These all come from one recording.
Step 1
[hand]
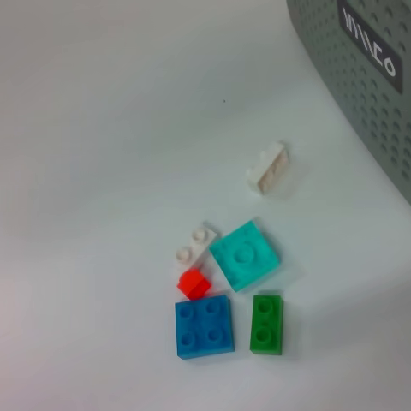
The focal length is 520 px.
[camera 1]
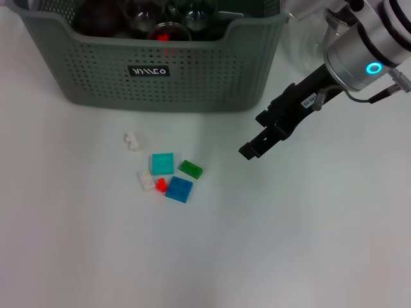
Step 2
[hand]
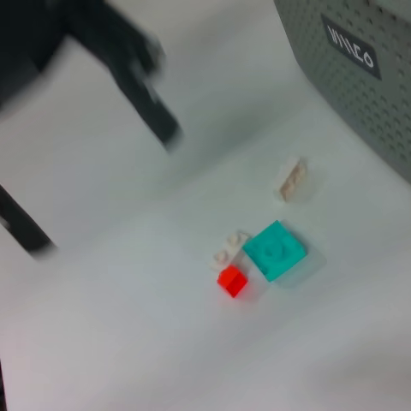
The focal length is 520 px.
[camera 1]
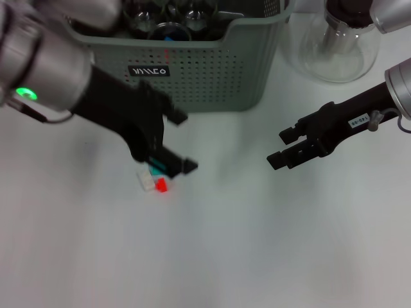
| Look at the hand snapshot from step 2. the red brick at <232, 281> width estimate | 1.9 centimeters. |
